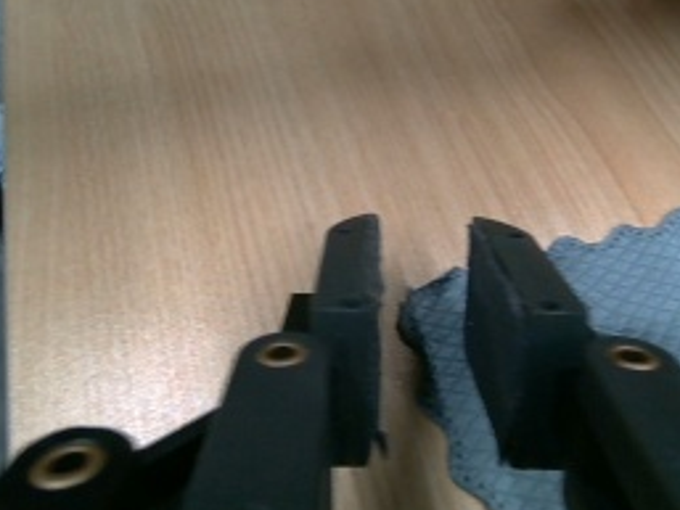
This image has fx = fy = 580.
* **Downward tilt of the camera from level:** 62°
